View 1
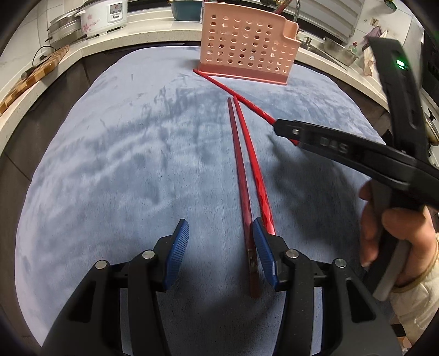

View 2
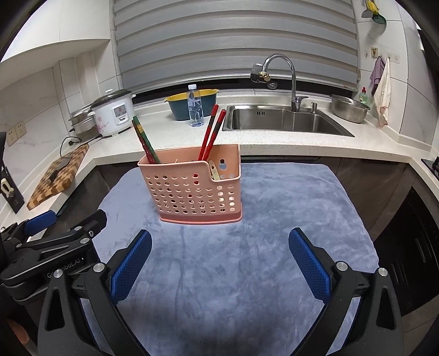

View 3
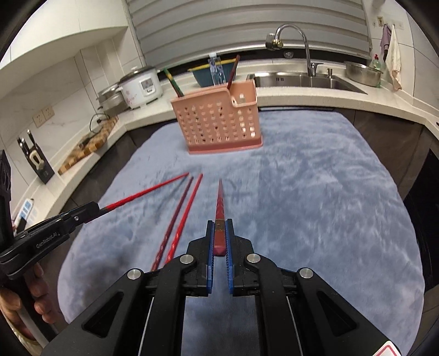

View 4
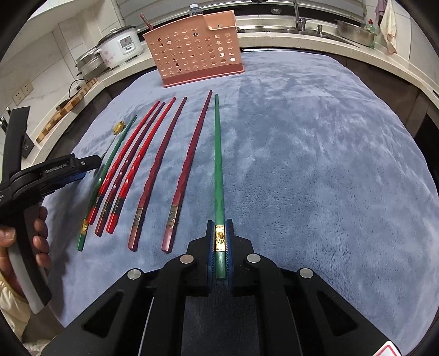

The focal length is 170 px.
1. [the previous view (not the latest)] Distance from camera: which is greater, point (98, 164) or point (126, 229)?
Point (98, 164).
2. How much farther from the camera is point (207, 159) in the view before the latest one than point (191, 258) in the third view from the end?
98mm.
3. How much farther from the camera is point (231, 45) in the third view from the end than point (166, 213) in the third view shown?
463mm.
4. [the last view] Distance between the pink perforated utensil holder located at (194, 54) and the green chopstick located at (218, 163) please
Around 259mm.
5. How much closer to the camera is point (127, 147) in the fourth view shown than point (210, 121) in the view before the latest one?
133mm.
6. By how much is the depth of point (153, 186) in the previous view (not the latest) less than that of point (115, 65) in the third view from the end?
437mm.
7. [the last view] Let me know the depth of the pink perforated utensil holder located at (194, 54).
Around 258mm.
